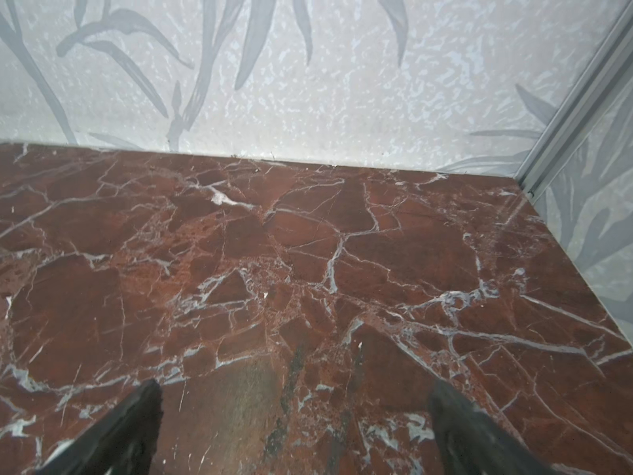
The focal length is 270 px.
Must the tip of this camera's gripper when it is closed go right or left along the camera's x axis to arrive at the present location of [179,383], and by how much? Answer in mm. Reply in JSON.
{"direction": "left", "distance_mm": 105}

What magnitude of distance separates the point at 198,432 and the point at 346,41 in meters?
0.440

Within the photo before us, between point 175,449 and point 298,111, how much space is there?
16.43 inches

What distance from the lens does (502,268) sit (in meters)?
0.322

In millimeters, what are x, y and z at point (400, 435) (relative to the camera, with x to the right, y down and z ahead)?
(62, 139, 207)

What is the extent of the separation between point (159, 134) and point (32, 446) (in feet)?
1.418

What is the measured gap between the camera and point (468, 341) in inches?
10.30

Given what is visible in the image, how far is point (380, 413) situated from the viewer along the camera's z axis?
0.215 meters

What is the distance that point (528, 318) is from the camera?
283 mm

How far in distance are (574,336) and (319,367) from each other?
0.242 m

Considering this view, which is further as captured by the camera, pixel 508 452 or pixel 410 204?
pixel 410 204

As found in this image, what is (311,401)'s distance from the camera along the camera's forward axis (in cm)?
21.5

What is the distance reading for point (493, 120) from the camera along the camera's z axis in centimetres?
42.7

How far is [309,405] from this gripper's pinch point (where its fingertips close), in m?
0.141

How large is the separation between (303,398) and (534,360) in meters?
0.207

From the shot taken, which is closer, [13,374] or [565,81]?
[13,374]

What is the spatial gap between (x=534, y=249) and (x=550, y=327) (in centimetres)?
10.2

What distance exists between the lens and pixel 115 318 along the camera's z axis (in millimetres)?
245

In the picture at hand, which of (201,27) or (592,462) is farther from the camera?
(201,27)

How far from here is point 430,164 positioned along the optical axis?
1.563 ft

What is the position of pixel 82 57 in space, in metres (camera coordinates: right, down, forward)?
(-0.362, -0.261, 0.383)

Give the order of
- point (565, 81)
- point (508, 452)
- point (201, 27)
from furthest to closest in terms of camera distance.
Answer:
point (565, 81) → point (201, 27) → point (508, 452)

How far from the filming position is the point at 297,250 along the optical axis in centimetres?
31.8

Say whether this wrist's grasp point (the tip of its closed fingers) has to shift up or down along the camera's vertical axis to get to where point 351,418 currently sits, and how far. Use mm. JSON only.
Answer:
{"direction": "down", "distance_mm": 81}

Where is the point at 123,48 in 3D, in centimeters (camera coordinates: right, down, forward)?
(-28.9, -26.5, 37.5)

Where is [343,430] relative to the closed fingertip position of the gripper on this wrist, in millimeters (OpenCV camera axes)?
(30, 86, 112)

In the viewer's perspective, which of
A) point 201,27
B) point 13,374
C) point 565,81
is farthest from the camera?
point 565,81
